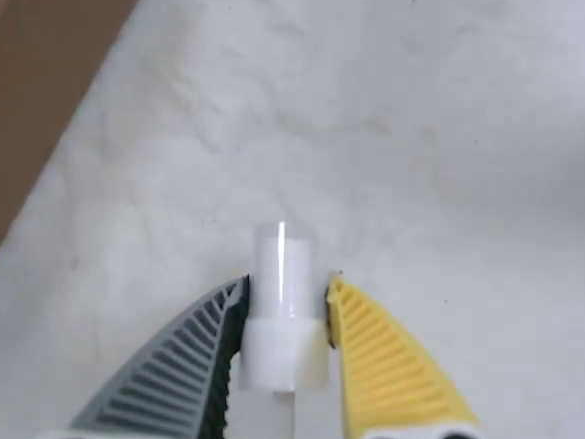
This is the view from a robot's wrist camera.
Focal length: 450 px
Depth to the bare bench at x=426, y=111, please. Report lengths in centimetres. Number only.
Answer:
16.5
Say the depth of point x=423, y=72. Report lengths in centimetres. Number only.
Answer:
16.5
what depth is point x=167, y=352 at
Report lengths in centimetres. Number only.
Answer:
9.8
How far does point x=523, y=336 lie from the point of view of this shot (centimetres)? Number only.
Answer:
16.0
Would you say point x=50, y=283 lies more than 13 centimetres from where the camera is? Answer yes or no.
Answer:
yes
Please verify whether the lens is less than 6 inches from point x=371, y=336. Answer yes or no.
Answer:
yes
